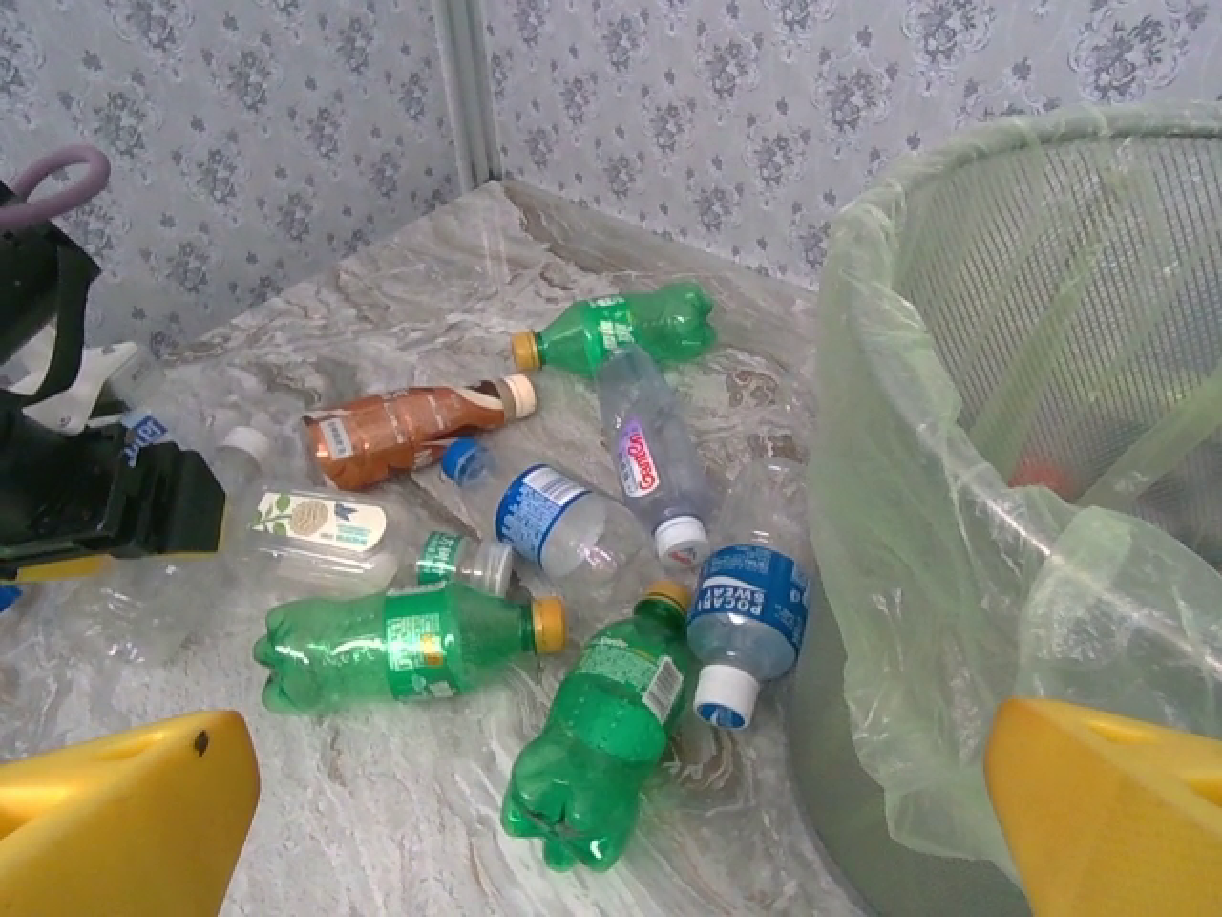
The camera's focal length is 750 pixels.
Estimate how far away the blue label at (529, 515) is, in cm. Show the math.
True span ≈ 5.3 cm
Edges: (510, 544), (560, 472)
Span in the image = sqrt((560 - 510)^2 + (544 - 472)^2) = 88 px
Depth = focal length * true span / span in the image = 750 * 5.3 / 88 = 45.2 cm
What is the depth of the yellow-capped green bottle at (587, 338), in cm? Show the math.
True span ≈ 15.6 cm
Edges: (512, 353), (708, 316)
Span in the image = sqrt((708 - 512)^2 + (353 - 316)^2) = 199 px
Depth = focal length * true span / span in the image = 750 * 15.6 / 199 = 58.8 cm
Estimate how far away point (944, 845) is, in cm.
16.7
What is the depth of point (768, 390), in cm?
59.7
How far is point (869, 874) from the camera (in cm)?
32.4
